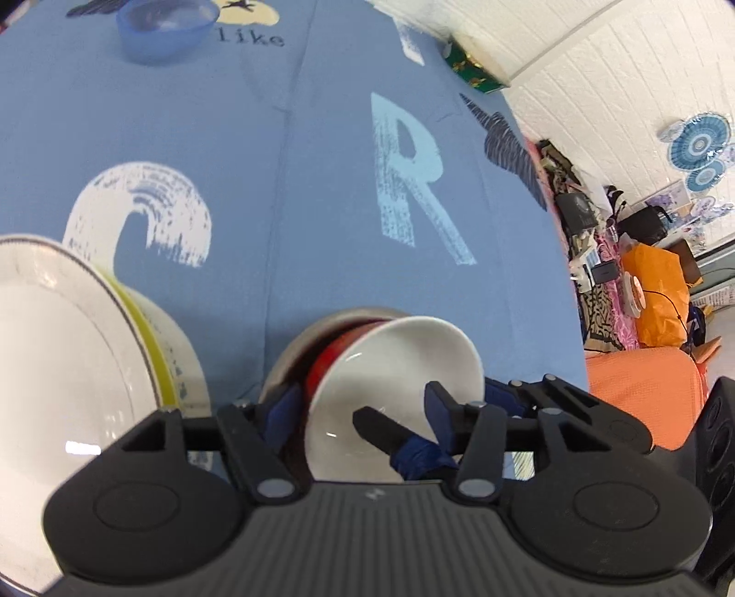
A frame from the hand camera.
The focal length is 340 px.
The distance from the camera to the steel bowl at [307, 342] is 16.3 cm.
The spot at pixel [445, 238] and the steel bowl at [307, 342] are 21.0 cm apart.
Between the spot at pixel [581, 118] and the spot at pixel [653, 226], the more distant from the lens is the spot at pixel [653, 226].
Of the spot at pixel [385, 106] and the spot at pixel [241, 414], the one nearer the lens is the spot at pixel [241, 414].
